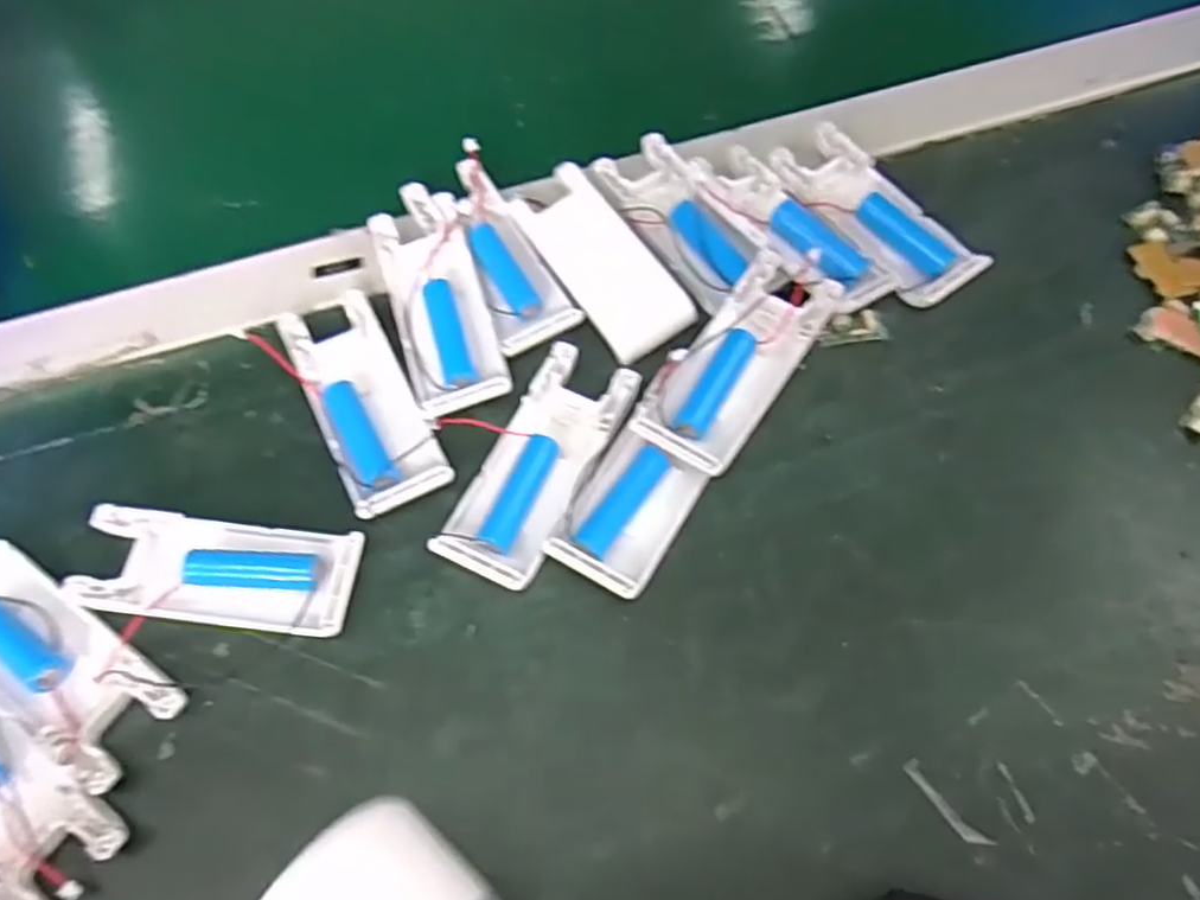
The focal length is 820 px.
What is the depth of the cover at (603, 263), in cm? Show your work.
Endpoints: (556, 167), (679, 333)
Real span ≈ 9.3 cm
Apparent span = √((679 − 556)² + (333 − 167)²) = 207 px
Depth = focal length × real span / apparent span = 820 × 9.3 / 207 = 36.8 cm
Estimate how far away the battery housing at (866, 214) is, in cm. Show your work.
Endpoints: (780, 147), (952, 293)
Real span ≈ 10.6 cm
Apparent span = √((952 − 780)² + (293 − 147)²) = 226 px
Depth = focal length × real span / apparent span = 820 × 10.6 / 226 = 38.5 cm
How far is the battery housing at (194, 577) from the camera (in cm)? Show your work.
Endpoints: (66, 577), (347, 611)
Real span ≈ 10.7 cm
Apparent span = √((347 − 66)² + (611 − 577)²) = 283 px
Depth = focal length × real span / apparent span = 820 × 10.7 / 283 = 31.0 cm
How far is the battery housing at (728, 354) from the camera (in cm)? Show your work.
Endpoints: (812, 253), (671, 456)
Real span ≈ 10.1 cm
Apparent span = √((812 − 671)² + (456 − 253)²) = 247 px
Depth = focal length × real span / apparent span = 820 × 10.1 / 247 = 33.5 cm
